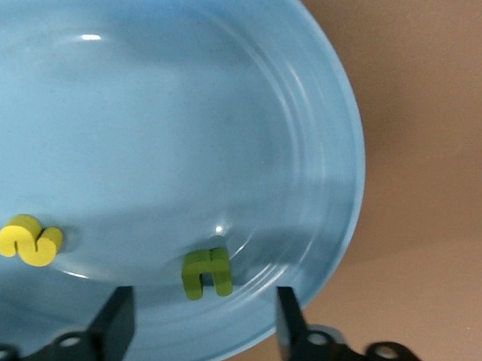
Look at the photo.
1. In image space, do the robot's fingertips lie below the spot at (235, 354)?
No.
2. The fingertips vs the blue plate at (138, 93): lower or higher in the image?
In the image, the fingertips appear lower than the blue plate at (138, 93).
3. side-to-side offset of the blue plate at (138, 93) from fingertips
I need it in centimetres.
Probably 2.2 cm left.
